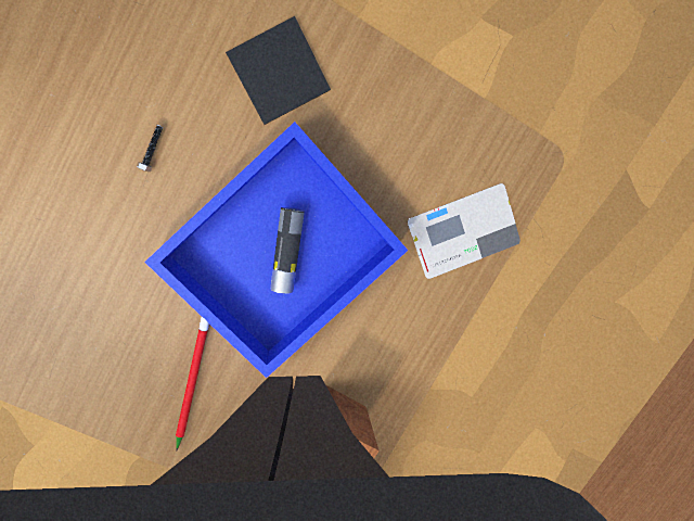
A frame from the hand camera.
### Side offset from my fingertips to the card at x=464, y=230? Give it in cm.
Estimate: 12.3 centimetres to the right.

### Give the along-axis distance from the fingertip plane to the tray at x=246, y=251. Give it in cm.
24.5 centimetres more.

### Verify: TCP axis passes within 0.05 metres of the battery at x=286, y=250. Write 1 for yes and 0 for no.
1

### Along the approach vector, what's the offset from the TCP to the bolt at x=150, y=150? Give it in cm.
Around 23.6 centimetres to go.

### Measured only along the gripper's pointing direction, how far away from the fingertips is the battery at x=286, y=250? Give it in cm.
About 22.9 centimetres.

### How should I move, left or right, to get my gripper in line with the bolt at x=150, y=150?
Left, judging by the image.

